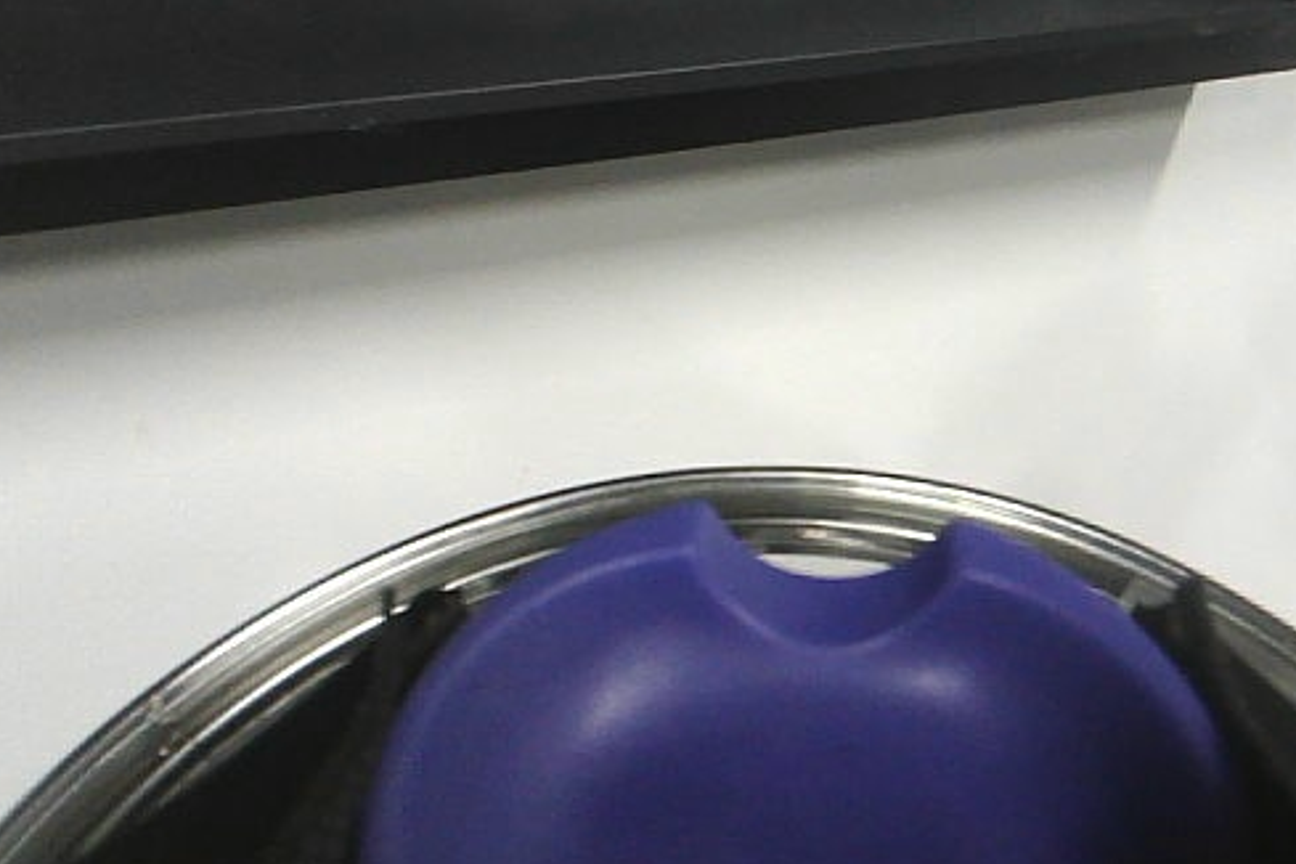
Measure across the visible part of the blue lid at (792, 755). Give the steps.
Actual size ≈ 5.0 cm
Edge pixels: (388, 755), (1225, 755)
Apparent size = 1225 - 388 = 837 px
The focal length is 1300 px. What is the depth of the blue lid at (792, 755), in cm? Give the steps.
Depth = focal length × actual size / apparent size = 1300 × 5.0 / 837 = 7.8 cm
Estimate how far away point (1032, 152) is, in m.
0.45
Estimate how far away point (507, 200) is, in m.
0.37
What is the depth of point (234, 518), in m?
0.37
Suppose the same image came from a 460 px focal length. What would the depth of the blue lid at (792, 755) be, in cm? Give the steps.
Depth = focal length × actual size / apparent size = 460 × 5.0 / 837 = 2.7 cm
